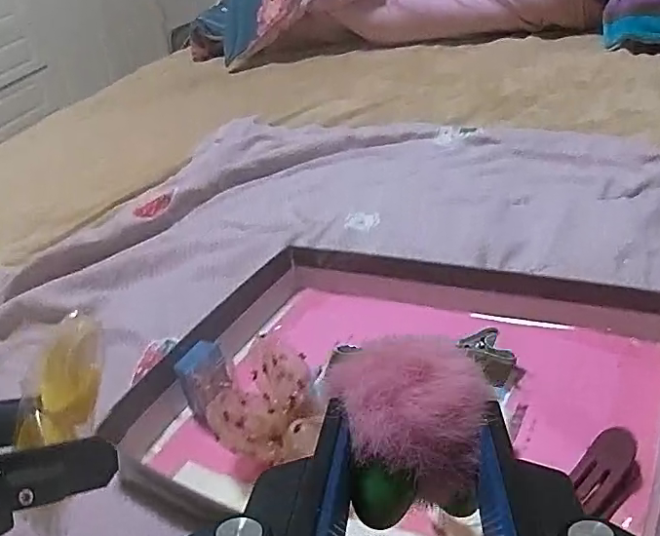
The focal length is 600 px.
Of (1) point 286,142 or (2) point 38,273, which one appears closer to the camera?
(2) point 38,273

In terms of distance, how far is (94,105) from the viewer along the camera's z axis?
141.4 cm

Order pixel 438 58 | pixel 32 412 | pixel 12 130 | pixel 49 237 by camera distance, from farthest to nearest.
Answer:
pixel 12 130
pixel 438 58
pixel 49 237
pixel 32 412

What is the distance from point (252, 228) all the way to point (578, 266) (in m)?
0.306

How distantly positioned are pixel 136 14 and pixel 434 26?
2.064m

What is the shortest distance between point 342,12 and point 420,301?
105.0cm

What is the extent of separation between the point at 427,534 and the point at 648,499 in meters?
0.115

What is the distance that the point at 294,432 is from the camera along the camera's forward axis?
0.316m

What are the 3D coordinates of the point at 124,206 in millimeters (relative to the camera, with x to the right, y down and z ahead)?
(-274, -81, 760)

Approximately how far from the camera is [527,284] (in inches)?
15.46

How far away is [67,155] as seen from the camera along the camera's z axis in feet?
3.480

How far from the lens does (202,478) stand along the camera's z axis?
1.103 ft

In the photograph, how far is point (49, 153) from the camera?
1114 millimetres

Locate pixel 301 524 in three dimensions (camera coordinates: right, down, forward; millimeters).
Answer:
(-5, 37, 82)

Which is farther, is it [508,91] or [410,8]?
[410,8]

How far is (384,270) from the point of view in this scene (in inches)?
17.72

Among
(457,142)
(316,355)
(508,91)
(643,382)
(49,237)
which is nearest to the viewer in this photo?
(643,382)

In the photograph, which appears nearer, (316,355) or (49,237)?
(316,355)

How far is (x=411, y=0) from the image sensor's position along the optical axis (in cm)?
123.3

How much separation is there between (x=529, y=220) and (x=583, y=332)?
15.7cm

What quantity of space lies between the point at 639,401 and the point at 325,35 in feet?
4.109

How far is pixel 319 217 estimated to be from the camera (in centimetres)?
57.6

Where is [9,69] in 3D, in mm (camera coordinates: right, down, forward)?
(-1384, -823, 2179)
